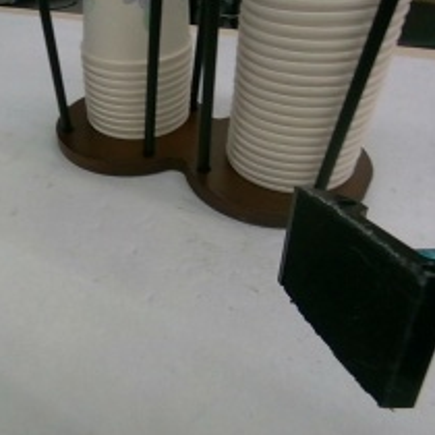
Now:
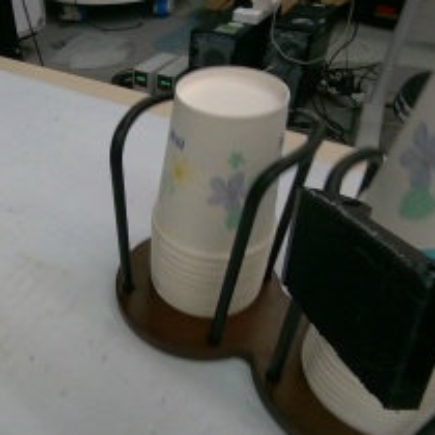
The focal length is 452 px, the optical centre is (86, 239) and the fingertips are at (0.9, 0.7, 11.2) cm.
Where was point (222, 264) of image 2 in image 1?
[142, 71]
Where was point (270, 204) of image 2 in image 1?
[177, 0]
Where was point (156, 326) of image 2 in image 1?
[96, 151]
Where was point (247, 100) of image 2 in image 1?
out of view
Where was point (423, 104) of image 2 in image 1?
out of view
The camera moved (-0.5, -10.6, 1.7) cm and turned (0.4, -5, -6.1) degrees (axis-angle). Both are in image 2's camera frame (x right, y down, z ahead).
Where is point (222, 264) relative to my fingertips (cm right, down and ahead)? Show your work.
Same point in image 1: (142, 71)
Lens distortion: small
With the camera's turn undone = (142, 71) rotated by (-0.4, 5, 6.1) degrees = (200, 81)
Disparity in y = 81 - 264 = -183 px
Pixels from centre = 81 - 239 = -158 px
Depth = (focal length * move down - pixels from centre * move ahead) / disparity = (452 * (-10.6) - (-158) * 1.7) / (-183) = (-4791.2 - (-268.6)) / (-183) = -4522.6 / (-183) = 24.7 cm
Right of the camera = (x - centre x) * depth / focal length = (222 - 86) * 24.7 / 452 = 7.4 cm
Down from the camera = (y - centre y) * depth / focal length = (264 - 239) * 24.7 / 452 = 1.4 cm
Offset = (right, down, depth) - fingertips = (7.4, 1.4, 24.7) - (0.9, 0.7, 11.2) = (6.5, 0.7, 13.5) cm
Would the fingertips close on that exact spot? no
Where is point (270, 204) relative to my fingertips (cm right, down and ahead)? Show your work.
Same point in image 1: (177, 0)
Lens distortion: small
With the camera's turn undone = (177, 0) rotated by (-0.4, 5, 6.1) degrees = (244, 12)
Disparity in y = 12 - 204 = -192 px
Pixels from centre = 12 - 239 = -227 px
Depth = (focal length * move down - pixels from centre * move ahead) / disparity = (452 * (-10.6) - (-227) * 1.7) / (-192) = (-4791.2 - (-385.9)) / (-192) = -4405.3 / (-192) = 22.9 cm
Right of the camera = (x - centre x) * depth / focal length = (270 - 86) * 22.9 / 452 = 9.3 cm
Down from the camera = (y - centre y) * depth / focal length = (204 - 239) * 22.9 / 452 = -1.8 cm
Offset = (right, down, depth) - fingertips = (9.3, -1.8, 22.9) - (0.9, 0.7, 11.2) = (8.4, -2.5, 11.7) cm
Would the fingertips close on that exact spot? no
